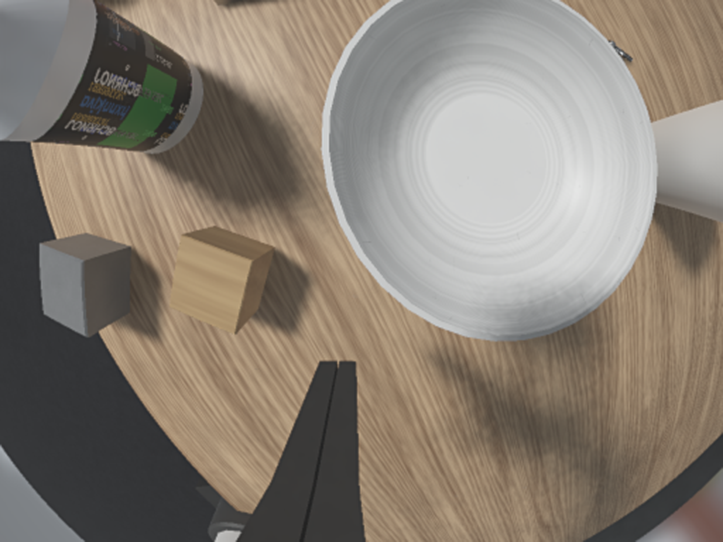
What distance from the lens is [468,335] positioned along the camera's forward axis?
0.473 ft

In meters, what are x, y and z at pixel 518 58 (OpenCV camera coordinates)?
(0.091, -0.123, 0.145)

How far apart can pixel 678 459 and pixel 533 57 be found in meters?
0.560

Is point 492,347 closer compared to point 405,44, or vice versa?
point 405,44

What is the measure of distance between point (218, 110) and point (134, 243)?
107 mm

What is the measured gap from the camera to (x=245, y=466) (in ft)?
0.763

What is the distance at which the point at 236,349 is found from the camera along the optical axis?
0.205 metres

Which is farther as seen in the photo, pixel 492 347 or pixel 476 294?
pixel 492 347

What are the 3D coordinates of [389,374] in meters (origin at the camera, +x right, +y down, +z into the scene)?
(0.018, 0.069, 0.208)

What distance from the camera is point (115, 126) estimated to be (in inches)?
4.35

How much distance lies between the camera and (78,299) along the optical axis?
144mm

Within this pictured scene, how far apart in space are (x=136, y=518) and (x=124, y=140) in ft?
9.234

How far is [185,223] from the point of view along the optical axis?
0.185 metres

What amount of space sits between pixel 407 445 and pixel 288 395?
0.098 m

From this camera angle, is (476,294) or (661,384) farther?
(661,384)

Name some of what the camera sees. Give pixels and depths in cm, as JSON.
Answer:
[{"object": "cube", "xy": [85, 281], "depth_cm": 14.4}, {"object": "bottle", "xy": [91, 79], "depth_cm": 7.8}, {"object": "bowl", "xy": [489, 163], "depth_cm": 17.2}, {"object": "cup", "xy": [691, 161], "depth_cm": 10.5}, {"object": "block", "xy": [219, 277], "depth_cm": 15.0}]

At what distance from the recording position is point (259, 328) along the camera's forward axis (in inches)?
7.91

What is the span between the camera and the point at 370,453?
0.741ft
